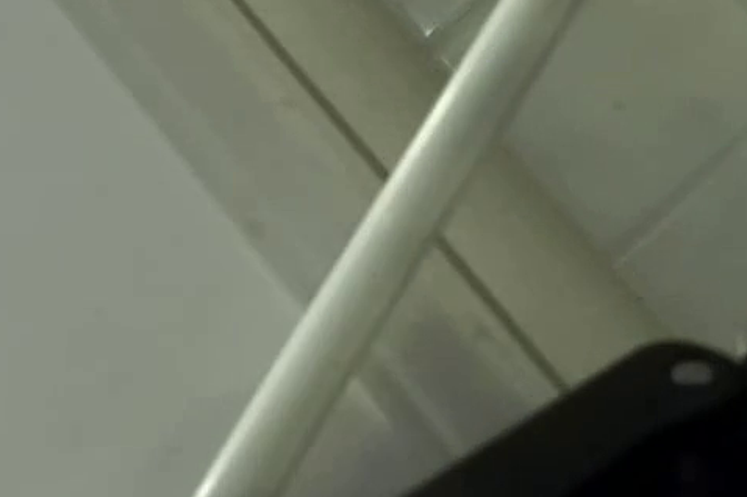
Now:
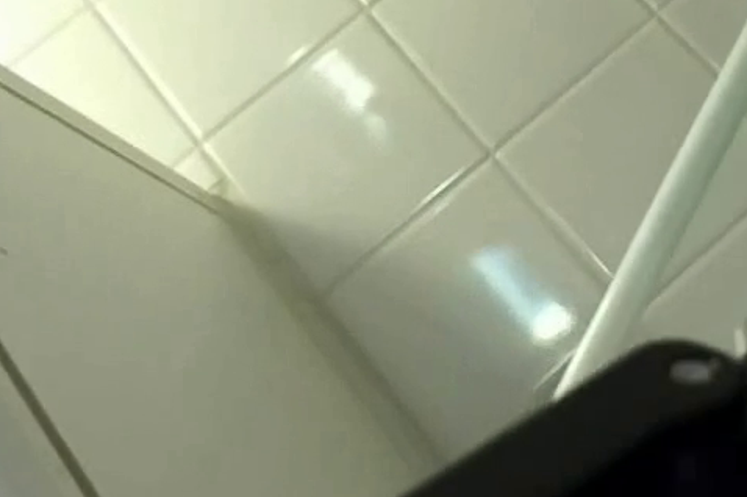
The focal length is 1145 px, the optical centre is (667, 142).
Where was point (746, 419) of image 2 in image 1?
on the gripper
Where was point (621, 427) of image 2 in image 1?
on the gripper
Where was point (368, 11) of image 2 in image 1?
out of view
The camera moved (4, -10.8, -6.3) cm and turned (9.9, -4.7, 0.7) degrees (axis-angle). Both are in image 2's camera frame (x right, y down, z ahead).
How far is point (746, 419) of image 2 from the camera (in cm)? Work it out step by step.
Match in image 1: it moves with the camera, so can't triangulate
Depth ≈ 12.0 cm
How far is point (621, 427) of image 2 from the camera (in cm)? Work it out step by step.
Match in image 1: it moves with the camera, so can't triangulate
Depth ≈ 10.9 cm
